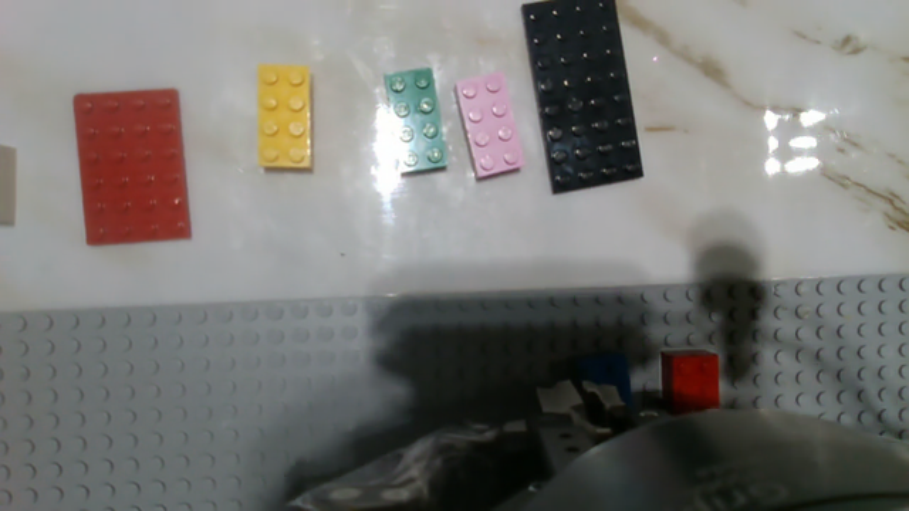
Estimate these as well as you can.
Question: If someone blew on the blue small Lego block at x=601, y=368 from the side facing the middle of the photo, which way would it drift in the image, left or right?
Answer: Right

Question: To touch the blue small Lego block at x=601, y=368 and then the red small Lego block at x=128, y=121, should the gripper travel to the right or left?
Answer: Left

Question: To centre the red small Lego block at x=128, y=121 in the photo, should the camera be panned right or left?
Answer: Left

